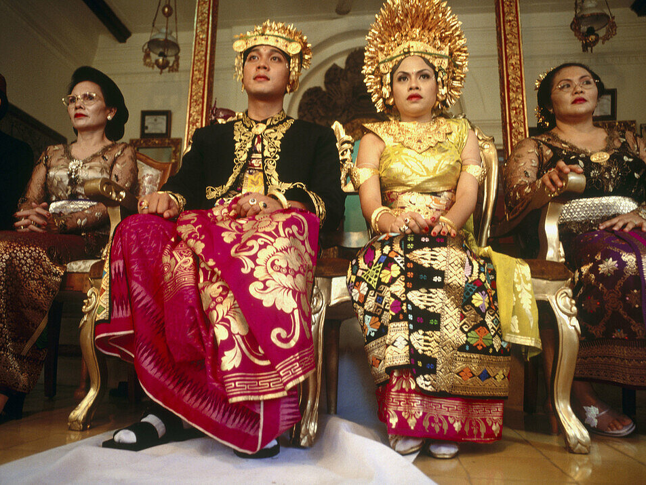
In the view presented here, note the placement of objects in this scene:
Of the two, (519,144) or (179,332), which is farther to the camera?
(519,144)

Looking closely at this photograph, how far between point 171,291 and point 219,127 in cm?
99

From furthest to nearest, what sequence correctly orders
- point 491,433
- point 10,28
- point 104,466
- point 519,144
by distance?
point 10,28
point 519,144
point 491,433
point 104,466

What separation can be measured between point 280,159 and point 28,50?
376 cm

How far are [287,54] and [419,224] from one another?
1070mm

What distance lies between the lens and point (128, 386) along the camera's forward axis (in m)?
2.13

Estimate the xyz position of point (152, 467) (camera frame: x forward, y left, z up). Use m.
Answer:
(1.04, 0.41, -0.55)

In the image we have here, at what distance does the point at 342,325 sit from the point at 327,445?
33.8 inches

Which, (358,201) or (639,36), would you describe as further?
(639,36)

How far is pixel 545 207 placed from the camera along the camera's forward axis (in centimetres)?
163

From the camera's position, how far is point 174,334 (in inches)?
46.6

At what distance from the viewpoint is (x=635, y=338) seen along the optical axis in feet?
4.86

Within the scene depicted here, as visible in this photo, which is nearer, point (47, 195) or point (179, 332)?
point (179, 332)

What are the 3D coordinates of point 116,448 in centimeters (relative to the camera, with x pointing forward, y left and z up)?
(115, 56, -55)

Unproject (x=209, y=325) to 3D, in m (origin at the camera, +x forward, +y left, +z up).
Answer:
(1.20, 0.31, -0.23)

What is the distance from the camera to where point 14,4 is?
3969mm

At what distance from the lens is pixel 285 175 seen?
5.95ft

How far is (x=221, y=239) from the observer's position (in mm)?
1285

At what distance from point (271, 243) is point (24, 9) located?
447 cm

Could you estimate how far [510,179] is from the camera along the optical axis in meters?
1.96

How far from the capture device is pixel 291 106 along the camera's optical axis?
4.50 m

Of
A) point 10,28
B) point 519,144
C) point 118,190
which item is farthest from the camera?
point 10,28

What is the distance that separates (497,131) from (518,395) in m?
2.09
